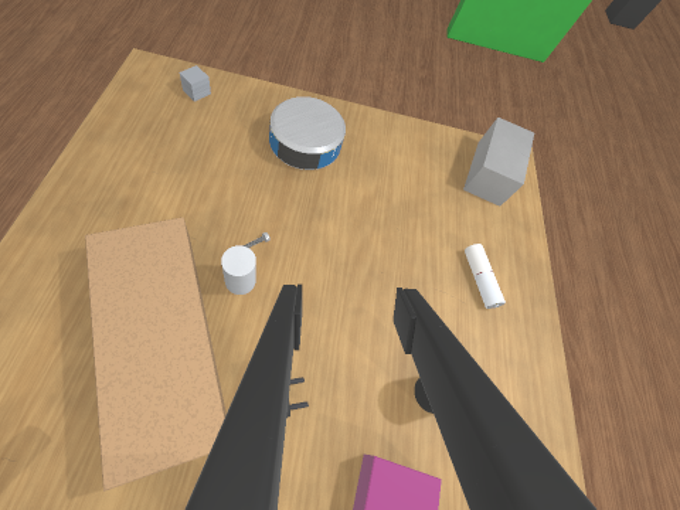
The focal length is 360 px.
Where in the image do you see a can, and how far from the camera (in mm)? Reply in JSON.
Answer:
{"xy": [306, 132], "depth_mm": 385}

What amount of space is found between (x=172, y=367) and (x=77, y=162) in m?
0.253

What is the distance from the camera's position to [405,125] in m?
0.474

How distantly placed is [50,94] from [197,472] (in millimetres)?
1411

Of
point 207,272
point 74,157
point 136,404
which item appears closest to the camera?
point 136,404

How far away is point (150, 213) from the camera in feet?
1.114

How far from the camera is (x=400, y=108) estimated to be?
1443mm

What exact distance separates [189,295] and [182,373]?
0.060 m

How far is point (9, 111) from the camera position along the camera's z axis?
3.457 ft

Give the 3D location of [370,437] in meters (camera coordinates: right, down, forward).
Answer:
(0.023, 0.149, 0.295)

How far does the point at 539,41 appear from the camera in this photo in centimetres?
171.8

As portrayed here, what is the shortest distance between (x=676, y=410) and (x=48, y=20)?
244.9cm

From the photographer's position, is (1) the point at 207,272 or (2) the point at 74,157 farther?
(2) the point at 74,157

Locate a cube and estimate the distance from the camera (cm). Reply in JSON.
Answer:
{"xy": [196, 82], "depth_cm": 40.0}

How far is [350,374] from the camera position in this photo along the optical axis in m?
0.314

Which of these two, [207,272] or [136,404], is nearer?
[136,404]

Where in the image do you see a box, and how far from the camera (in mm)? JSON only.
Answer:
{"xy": [150, 352], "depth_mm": 249}

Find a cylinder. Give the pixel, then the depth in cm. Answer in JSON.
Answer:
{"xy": [240, 269], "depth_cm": 28.8}

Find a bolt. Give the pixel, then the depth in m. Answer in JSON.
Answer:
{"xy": [259, 240], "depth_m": 0.346}

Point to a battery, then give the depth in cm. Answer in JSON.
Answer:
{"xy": [485, 276], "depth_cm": 37.1}

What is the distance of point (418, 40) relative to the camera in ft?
5.528

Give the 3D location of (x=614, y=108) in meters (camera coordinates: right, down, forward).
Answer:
(1.228, -0.661, 1.739)

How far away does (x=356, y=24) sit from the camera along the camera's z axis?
1.645 meters
